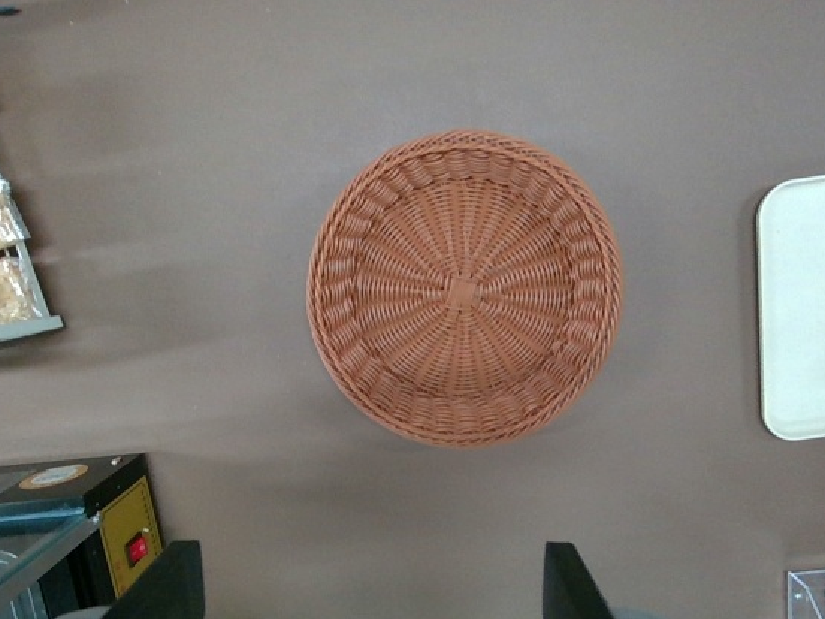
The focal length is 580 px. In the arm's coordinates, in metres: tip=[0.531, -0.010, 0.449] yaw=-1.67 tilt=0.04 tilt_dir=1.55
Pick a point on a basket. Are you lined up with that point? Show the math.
Basket: pixel (467, 286)
Spot straight below the gripper: (422, 344)
Gap right in the picture ≈ 0.045 m
Gap up in the picture ≈ 0.058 m
Picture right, in the arm's axes = (cos(yaw), sin(yaw)) = (cos(-1.67), sin(-1.67)) = (-0.099, -0.995)
Picture up, in the arm's axes = (-sin(yaw), cos(yaw)) = (0.995, -0.099)
Move = gap right × picture right + gap up × picture up = 0.045 × (-0.099, -0.995) + 0.058 × (0.995, -0.099) = (0.053, -0.051) m
New position = tip + move = (0.531, -0.010) + (0.053, -0.051) = (0.584, -0.061) m
Distance to move = √(0.053² + (-0.051)²) = 0.074 m
Lined up (within 0.02 m)? 0.074 ≥ 0.02, so no
